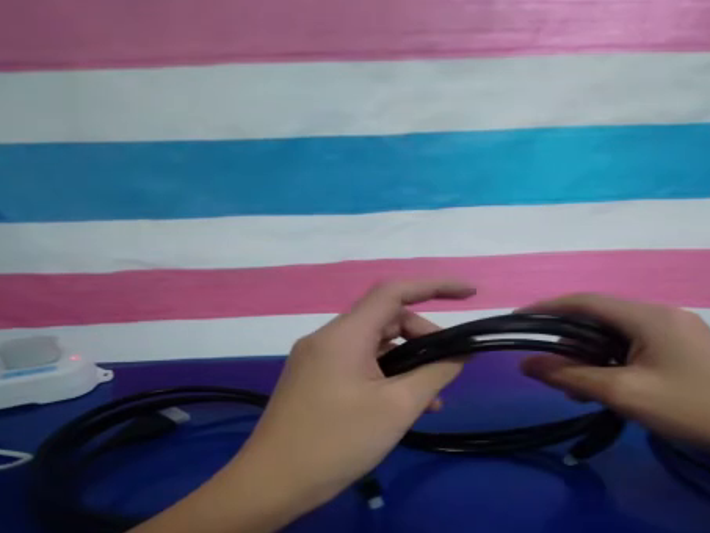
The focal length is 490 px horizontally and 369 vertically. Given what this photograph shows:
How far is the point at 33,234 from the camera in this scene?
49.2 cm

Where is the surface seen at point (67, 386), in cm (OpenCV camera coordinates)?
(-21.8, 12.4, 40.7)

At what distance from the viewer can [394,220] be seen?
1.534 ft

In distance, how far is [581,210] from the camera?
1.434 ft

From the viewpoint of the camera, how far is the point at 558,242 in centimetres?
44.7

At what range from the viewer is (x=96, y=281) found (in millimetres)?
513

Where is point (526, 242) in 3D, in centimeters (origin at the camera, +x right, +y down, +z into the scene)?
(15.6, -3.0, 45.5)

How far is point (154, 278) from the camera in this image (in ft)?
1.677

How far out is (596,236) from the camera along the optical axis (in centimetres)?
43.5

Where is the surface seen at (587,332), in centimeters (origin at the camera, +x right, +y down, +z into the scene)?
(9.5, 3.3, 19.0)

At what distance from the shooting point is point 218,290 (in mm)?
518

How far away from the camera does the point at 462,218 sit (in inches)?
18.03
